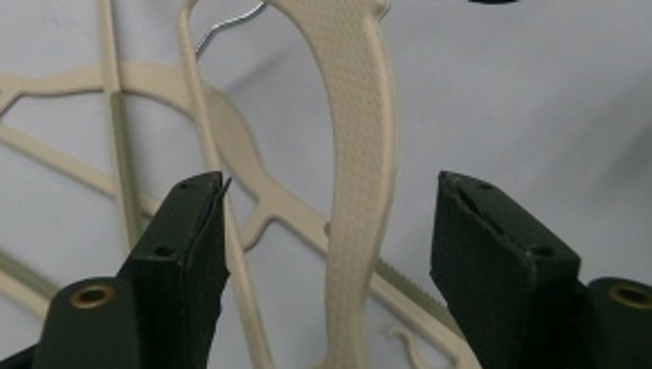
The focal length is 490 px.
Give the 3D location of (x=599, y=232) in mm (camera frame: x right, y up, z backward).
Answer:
(102, -18, -193)

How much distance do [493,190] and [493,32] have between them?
172 mm

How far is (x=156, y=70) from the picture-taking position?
0.237 metres

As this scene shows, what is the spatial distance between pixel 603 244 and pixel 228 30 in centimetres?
19.4

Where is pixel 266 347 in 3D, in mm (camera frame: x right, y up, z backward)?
(-22, -59, -175)

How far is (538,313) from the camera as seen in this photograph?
7.5 centimetres

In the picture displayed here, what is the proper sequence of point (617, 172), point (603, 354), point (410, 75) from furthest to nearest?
1. point (410, 75)
2. point (617, 172)
3. point (603, 354)

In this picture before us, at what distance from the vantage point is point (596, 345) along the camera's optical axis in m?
0.066

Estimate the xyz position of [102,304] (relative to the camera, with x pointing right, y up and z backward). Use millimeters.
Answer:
(-31, -17, -65)

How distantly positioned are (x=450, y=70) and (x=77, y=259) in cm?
18.5

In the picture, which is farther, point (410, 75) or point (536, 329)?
point (410, 75)

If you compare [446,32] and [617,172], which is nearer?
[617,172]

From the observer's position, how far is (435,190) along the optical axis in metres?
0.203

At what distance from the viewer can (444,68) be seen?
9.16 inches

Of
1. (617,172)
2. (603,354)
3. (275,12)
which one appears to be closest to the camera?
(603,354)

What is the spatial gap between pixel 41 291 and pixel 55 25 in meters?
0.155

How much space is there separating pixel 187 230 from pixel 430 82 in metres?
0.176

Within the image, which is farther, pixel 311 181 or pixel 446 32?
pixel 446 32

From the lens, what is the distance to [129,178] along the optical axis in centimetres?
20.9

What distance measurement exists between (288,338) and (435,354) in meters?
0.051

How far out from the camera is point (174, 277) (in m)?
0.070

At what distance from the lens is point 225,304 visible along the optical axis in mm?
183

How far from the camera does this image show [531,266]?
0.073 meters
